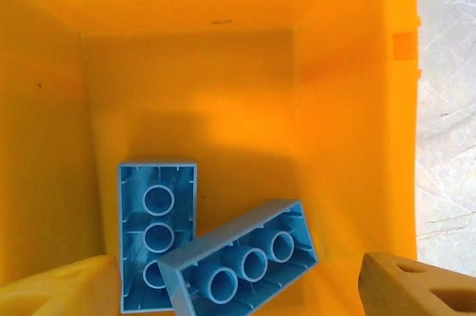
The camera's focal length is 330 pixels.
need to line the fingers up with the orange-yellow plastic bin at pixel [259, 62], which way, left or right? Should be right.
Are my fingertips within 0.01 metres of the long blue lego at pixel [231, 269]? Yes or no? No
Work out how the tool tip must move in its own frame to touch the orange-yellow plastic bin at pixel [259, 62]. Move the gripper 0.010 metres to the right, 0.039 metres up and 0.091 metres forward.
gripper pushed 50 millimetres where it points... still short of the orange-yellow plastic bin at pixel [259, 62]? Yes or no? Yes
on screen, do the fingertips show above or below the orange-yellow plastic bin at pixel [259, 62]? The fingertips appear below the orange-yellow plastic bin at pixel [259, 62] in the 2D image.
